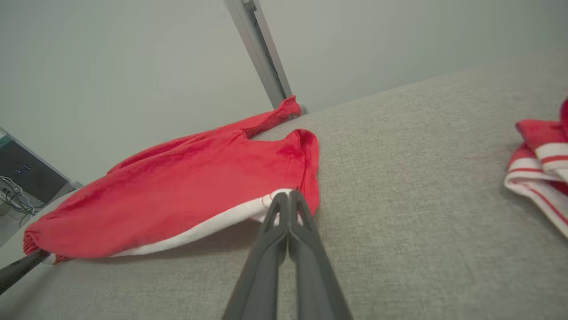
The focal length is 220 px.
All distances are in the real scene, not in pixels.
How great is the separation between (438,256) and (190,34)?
639 mm

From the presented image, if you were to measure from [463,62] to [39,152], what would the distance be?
4.828ft

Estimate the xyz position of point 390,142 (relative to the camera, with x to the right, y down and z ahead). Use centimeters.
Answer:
(9.4, -2.9, 18.6)

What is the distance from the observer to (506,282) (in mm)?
92

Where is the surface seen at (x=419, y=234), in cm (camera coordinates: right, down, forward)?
(7.9, 3.3, 12.2)

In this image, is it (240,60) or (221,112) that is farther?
(221,112)

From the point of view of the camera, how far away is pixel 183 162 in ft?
0.823

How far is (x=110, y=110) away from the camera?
2.284 feet

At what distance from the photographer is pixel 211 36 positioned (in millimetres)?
520

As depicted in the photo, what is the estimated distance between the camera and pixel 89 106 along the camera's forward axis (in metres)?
0.693

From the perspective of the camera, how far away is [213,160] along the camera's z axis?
9.57 inches

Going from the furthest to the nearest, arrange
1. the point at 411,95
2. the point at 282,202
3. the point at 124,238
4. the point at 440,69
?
1. the point at 440,69
2. the point at 411,95
3. the point at 124,238
4. the point at 282,202

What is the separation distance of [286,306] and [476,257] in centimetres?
10.1

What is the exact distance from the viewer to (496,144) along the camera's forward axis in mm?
142

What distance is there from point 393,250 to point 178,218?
6.35 inches

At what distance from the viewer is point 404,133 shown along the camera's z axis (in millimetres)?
188

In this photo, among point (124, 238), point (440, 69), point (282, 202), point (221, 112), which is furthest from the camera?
point (221, 112)

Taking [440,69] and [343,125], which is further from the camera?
[440,69]

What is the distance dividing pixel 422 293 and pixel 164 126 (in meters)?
0.795

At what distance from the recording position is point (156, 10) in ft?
1.619

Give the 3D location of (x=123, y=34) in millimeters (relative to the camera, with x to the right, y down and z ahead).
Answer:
(-393, -358, 534)

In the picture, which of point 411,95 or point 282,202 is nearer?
point 282,202

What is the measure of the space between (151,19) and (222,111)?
0.265 m
